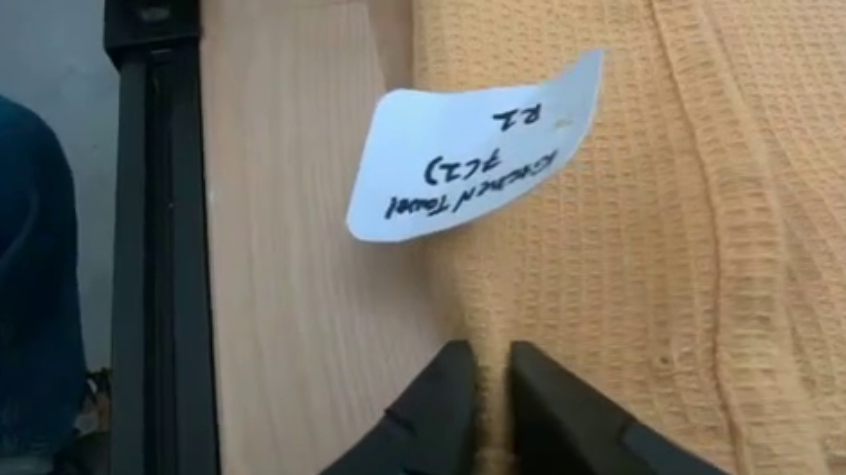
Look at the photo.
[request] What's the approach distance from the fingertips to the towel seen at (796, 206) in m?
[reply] ~0.025 m
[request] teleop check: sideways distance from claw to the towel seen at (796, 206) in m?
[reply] 0.066 m right
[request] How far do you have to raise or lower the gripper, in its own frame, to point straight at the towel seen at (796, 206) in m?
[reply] 0.023 m up
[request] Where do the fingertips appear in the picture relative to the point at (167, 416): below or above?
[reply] above
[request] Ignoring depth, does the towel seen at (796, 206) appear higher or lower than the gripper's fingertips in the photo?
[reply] higher
